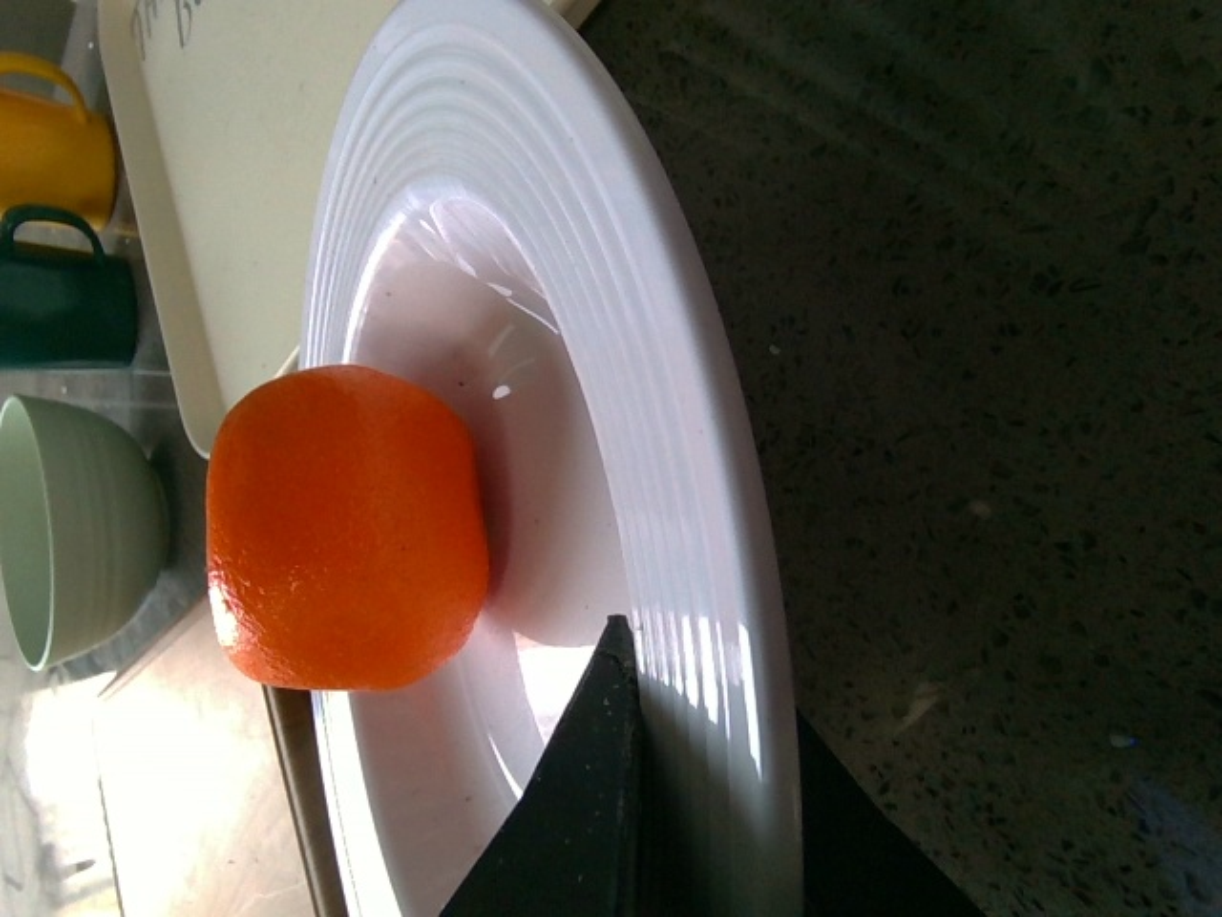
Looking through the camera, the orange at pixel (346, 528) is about 14.1 cm away.
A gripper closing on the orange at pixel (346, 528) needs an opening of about 5.3 cm.
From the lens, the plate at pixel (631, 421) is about 7.6 cm away.
